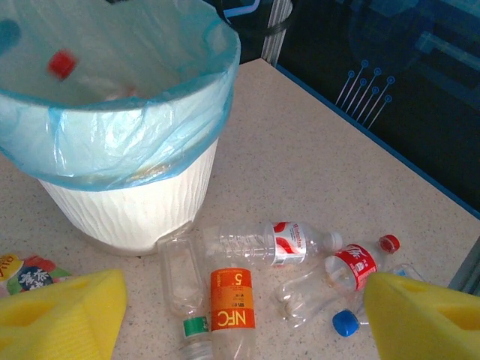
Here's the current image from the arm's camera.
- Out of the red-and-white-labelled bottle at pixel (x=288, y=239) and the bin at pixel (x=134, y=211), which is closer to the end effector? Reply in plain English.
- Should be the bin.
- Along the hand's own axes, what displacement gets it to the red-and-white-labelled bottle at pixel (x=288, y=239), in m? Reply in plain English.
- Move the gripper 0.066 m to the right, 0.208 m down and 0.285 m forward.
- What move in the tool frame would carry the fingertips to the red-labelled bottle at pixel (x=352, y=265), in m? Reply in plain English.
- The TCP reaches the red-labelled bottle at pixel (x=352, y=265) after a tool-frame translation of 0.160 m to the right, 0.236 m down and 0.261 m forward.
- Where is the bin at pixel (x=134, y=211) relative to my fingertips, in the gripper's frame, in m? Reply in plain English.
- The TCP reaches the bin at pixel (x=134, y=211) after a tool-frame translation of 0.126 m to the left, 0.111 m down and 0.211 m forward.
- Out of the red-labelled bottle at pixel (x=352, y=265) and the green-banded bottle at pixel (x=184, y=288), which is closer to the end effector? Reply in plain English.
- Should be the green-banded bottle.
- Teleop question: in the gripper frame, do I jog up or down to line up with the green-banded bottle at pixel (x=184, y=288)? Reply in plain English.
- In the gripper's frame, pointing straight at the green-banded bottle at pixel (x=184, y=288) requires the gripper to move down.
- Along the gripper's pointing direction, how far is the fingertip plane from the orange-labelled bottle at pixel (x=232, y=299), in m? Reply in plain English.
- About 0.197 m.
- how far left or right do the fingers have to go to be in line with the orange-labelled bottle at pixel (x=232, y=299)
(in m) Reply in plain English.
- 0.015 m to the left, more or less.
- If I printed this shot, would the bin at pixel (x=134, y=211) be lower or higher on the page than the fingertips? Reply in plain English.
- In the shot, the bin at pixel (x=134, y=211) appears higher than the fingertips.
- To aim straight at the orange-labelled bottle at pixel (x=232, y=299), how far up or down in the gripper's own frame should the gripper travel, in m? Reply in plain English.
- Move 0.236 m down.
